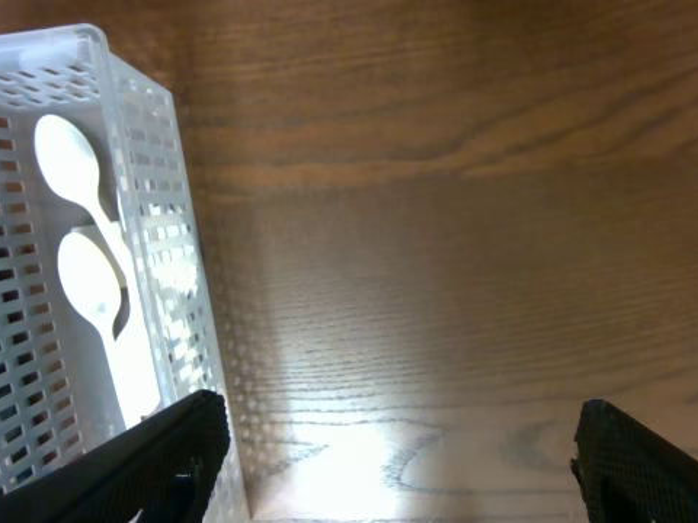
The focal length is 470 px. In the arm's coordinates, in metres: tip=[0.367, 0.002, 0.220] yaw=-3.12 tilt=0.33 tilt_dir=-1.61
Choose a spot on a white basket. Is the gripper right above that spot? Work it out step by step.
White basket: pixel (26, 392)
Where the gripper would land: (393, 277)
Gap right in the picture ≈ -0.231 m
Gap up in the picture ≈ -0.068 m
Picture right, in the arm's axes = (cos(yaw), sin(yaw)) = (cos(-3.12), sin(-3.12)) = (-1.000, -0.022)
Picture up, in the arm's axes = (-sin(yaw), cos(yaw)) = (0.022, -1.000)
Move = gap right × picture right + gap up × picture up = -0.231 × (-1.000, -0.022) + (-0.068) × (0.022, -1.000) = (0.230, 0.073) m
New position = tip + move = (0.367, 0.002) + (0.230, 0.073) = (0.597, 0.075) m
Distance to move = √(0.230² + 0.073²) = 0.241 m
Lined up (within 0.02 m)? 0.241 ≥ 0.02, so no
